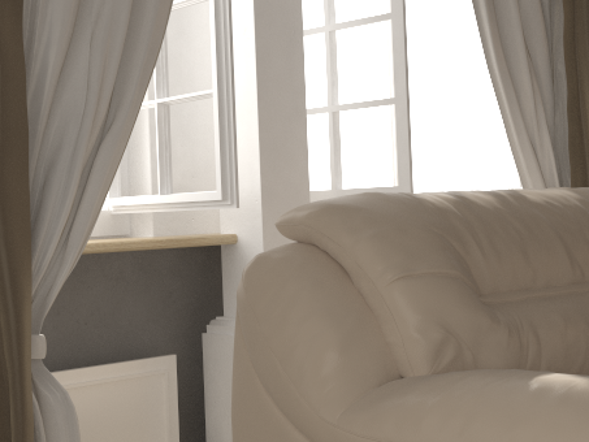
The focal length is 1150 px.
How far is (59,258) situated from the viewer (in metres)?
2.65

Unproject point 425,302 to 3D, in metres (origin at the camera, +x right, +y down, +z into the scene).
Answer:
(0.25, 0.16, 2.22)

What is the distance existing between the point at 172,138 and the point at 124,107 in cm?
98

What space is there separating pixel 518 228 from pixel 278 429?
0.71m

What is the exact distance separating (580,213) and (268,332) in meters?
0.91

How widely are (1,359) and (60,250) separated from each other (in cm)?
31

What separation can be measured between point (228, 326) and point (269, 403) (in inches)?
48.8

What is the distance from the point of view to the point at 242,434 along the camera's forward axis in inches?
93.6

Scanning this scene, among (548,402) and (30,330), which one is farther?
(30,330)

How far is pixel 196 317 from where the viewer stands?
3.76 meters

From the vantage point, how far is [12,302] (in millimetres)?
2440

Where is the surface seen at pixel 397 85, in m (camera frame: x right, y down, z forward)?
(0.33, -0.43, 3.63)

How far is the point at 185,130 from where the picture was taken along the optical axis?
3742 mm

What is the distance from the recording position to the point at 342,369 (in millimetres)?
2195

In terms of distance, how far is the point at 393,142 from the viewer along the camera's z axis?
4.59 meters

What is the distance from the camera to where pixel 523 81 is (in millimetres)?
3776

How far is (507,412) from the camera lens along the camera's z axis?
189 cm

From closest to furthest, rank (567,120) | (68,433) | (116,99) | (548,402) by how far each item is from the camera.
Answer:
(548,402) < (68,433) < (116,99) < (567,120)

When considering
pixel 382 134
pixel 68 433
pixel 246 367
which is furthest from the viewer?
pixel 382 134

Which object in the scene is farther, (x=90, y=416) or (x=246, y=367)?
(x=90, y=416)

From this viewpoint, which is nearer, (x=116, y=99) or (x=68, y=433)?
(x=68, y=433)

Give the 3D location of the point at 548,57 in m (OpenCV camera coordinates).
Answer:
(0.86, -0.55, 3.86)

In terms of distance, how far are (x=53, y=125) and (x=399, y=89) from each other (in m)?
1.32
